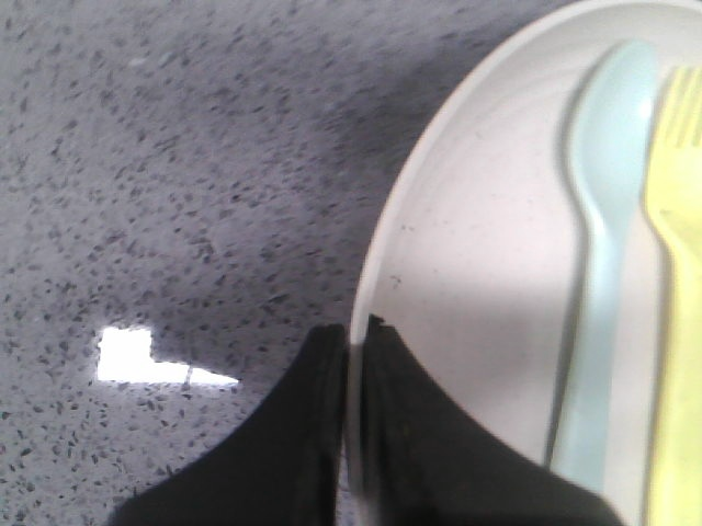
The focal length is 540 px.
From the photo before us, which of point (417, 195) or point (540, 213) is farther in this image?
point (540, 213)

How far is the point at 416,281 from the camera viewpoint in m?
0.156

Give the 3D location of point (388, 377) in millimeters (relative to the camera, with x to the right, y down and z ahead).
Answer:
(6, 24, 93)

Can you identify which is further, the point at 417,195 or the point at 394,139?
the point at 394,139

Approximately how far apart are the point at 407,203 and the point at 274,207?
0.160 ft

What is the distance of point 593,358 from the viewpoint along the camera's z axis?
0.184m

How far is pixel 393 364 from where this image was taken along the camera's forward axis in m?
0.099

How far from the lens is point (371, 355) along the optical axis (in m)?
0.104

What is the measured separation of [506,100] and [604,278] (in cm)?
7.2

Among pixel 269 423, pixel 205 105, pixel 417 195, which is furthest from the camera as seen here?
pixel 205 105

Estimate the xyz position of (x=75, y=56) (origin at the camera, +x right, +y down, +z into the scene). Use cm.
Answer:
(-8.7, -5.7, 17.1)

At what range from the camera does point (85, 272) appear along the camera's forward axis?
17.1 cm

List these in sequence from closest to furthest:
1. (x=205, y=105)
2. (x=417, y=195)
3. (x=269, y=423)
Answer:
(x=269, y=423) → (x=417, y=195) → (x=205, y=105)

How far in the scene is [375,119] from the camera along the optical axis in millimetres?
182

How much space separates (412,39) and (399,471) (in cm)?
15.0

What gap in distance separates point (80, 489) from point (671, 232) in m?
0.211

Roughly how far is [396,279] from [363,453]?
57 mm

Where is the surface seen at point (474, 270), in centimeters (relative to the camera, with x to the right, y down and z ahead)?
(3.8, 1.0, 16.6)

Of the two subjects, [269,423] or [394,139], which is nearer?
[269,423]

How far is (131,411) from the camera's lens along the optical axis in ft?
0.568

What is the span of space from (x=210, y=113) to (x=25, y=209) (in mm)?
64

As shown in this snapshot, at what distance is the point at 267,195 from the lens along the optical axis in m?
0.178

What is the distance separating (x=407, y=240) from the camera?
0.154 m
